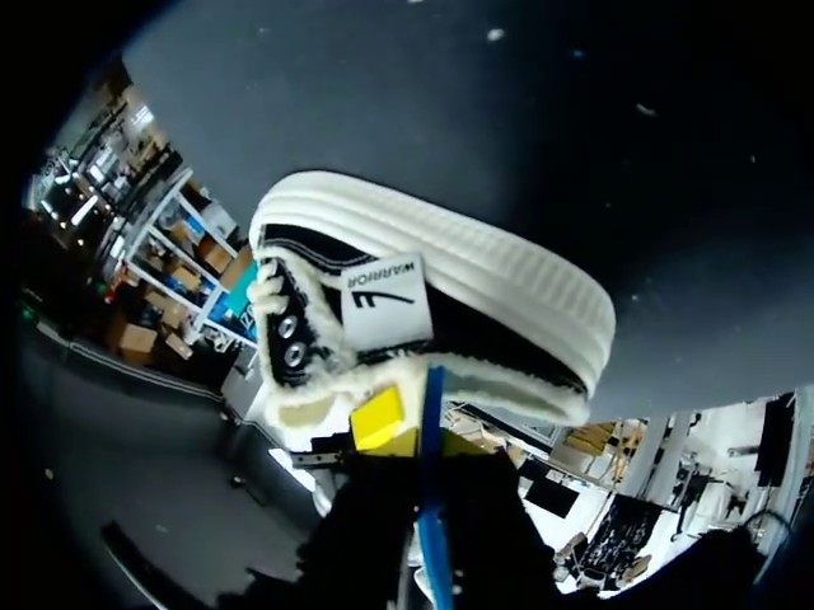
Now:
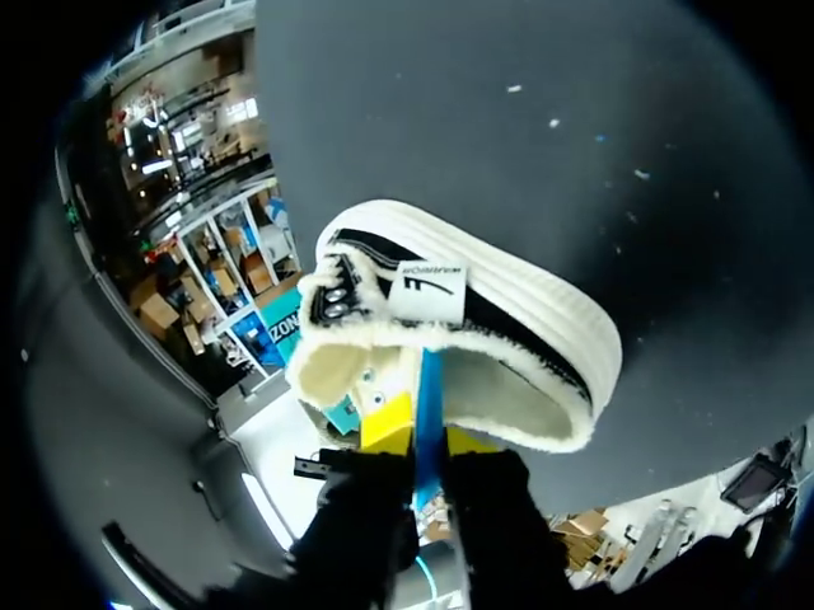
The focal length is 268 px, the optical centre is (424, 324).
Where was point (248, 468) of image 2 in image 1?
[272, 442]
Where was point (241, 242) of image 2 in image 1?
[187, 233]
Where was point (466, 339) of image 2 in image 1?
[443, 361]
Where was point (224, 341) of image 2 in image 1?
[206, 333]
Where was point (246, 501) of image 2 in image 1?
[281, 475]
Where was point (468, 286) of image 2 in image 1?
[428, 284]
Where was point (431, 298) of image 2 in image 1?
[390, 313]
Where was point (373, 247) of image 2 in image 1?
[306, 244]
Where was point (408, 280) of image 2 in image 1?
[358, 295]
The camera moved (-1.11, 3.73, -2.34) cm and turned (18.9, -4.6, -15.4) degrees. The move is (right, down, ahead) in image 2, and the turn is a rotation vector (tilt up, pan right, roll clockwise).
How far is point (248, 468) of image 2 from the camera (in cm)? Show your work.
In image 1: (272, 442)
Lens distortion: too large to triangulate
Estimated depth ≈ 286.5 cm
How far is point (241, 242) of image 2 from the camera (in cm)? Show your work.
In image 1: (187, 233)
Lens distortion: too large to triangulate
Estimated depth ≈ 207.8 cm
